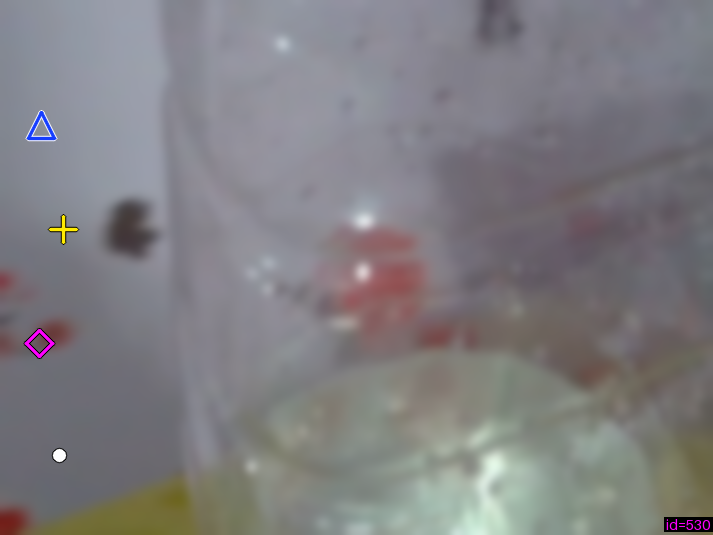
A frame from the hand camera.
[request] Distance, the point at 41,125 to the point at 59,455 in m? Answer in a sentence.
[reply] A string stretched from the point at 41,125 to the point at 59,455 would measure 0.244 m.
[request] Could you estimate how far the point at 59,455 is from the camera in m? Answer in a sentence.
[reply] Seen from the camera, the point at 59,455 lies at a depth of 0.540 m.
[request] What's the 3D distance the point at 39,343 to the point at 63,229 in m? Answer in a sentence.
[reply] From the point at 39,343 to the point at 63,229 it is 0.083 m.
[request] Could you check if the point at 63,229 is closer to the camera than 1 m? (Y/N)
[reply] Y
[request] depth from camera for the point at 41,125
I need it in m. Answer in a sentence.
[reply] The point at 41,125 appears at a camera distance of 0.420 m.
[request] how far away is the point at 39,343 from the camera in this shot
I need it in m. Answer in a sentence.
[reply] Judging by eye, the point at 39,343 is 0.491 m from the camera.
